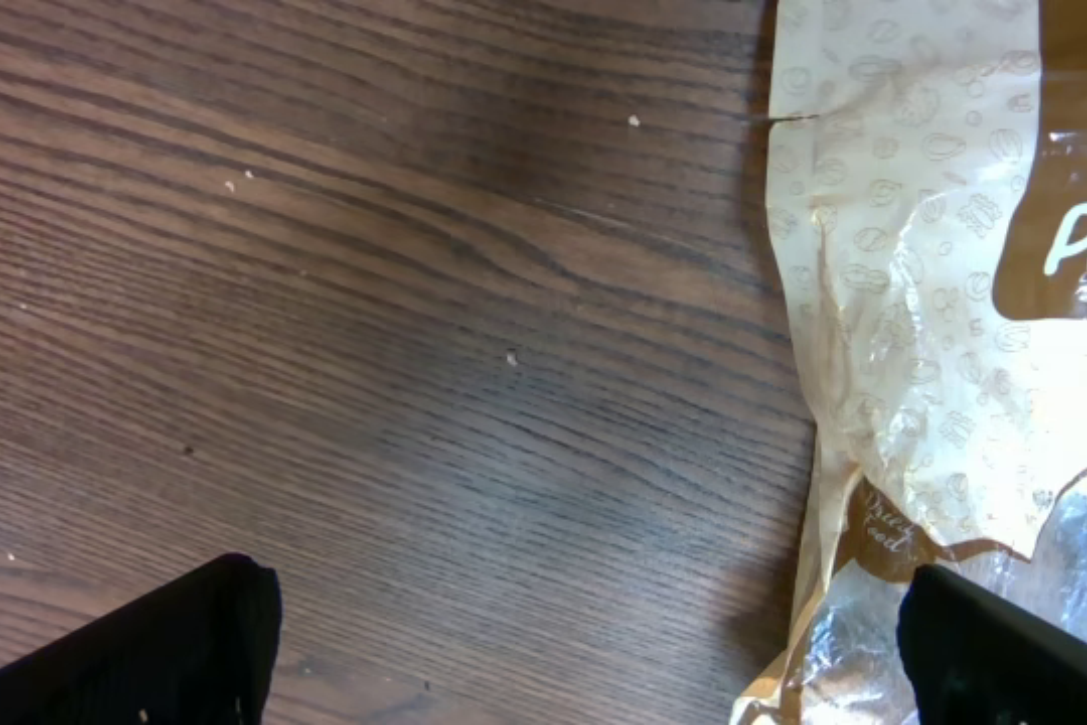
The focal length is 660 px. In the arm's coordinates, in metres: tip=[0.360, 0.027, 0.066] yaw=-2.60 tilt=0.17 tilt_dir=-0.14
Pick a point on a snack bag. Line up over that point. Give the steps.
Snack bag: pixel (997, 143)
Where the gripper would land: (617, 398)
Offset right in the picture ≈ 0.065 m
Offset up in the picture ≈ 0.062 m
Picture right, in the arm's axes = (cos(yaw), sin(yaw)) = (cos(-2.60), sin(-2.60)) = (-0.857, -0.516)
Picture up, in the arm's axes = (-sin(yaw), cos(yaw)) = (0.516, -0.857)
Move = offset right × picture right + offset up × picture up = 0.065 × (-0.857, -0.516) + 0.062 × (0.516, -0.857) = (-0.024, -0.087) m
Goal = tip + move = (0.360, 0.027) + (-0.024, -0.087) = (0.336, -0.060) m
Distance to move = √((-0.024)² + (-0.087)²) = 0.090 m
Lined up already (within 0.02 m)? 0.090 ≥ 0.02, so no
